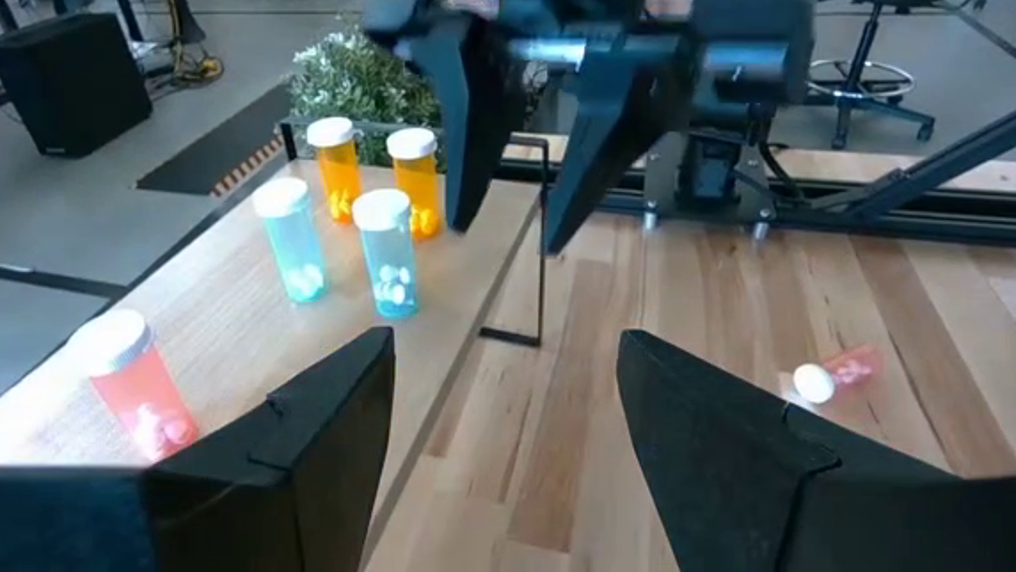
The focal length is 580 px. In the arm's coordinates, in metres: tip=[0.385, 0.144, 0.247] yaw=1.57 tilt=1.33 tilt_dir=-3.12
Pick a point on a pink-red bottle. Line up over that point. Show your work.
Pink-red bottle: pixel (112, 341)
Where the gripper would land: below the picture
Error right in the picture ~ -0.138 m
Error up in the picture ~ 0.068 m
Picture right, in the arm's axes = (cos(yaw), sin(yaw)) = (cos(1.57), sin(1.57)) = (0.001, 1.000)
Picture up, in the arm's axes = (-sin(yaw), cos(yaw)) = (-1.000, 0.001)
Move = error right * picture right + error up * picture up = -0.138 * (0.001, 1.000) + 0.068 * (-1.000, 0.001) = (-0.068, -0.138) m
New position = tip + move = (0.385, 0.144) + (-0.068, -0.138) = (0.317, 0.006) m
Length of the move = sqrt((-0.068)**2 + (-0.138)**2) = 0.154 m
Lined up before moving (within 0.02 m)? 0.154 >= 0.02, so no
